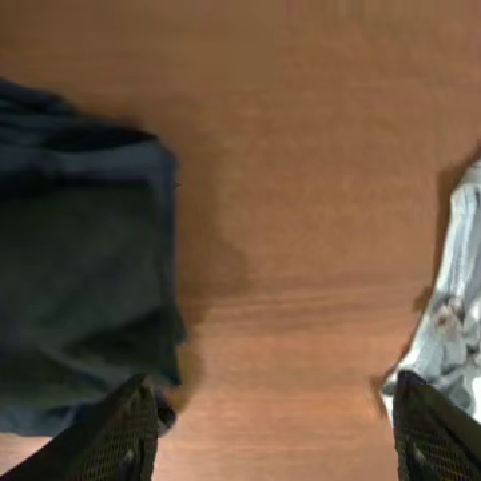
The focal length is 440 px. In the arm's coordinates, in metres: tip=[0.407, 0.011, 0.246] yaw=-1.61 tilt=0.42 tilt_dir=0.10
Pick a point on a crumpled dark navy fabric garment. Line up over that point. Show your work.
Crumpled dark navy fabric garment: at (8, 267)
Spot straight below the gripper: (296, 270)
Gap right in the image: about -0.184 m
Gap up in the image: about 0.007 m
Image right, in the arm's axes = (cos(yaw), sin(yaw)) = (cos(-1.61), sin(-1.61)) = (-0.039, -0.999)
Image up, in the arm's axes = (-sin(yaw), cos(yaw)) = (0.999, -0.039)
Move = gap right * image right + gap up * image up = -0.184 * (-0.039, -0.999) + 0.007 * (0.999, -0.039) = (0.014, 0.184) m
New position = tip + move = (0.407, 0.011) + (0.014, 0.184) = (0.421, 0.195) m
Distance to move = sqrt(0.014^2 + 0.184^2) = 0.185 m
Already lined up (within 0.02 m)? 0.185 >= 0.02, so no
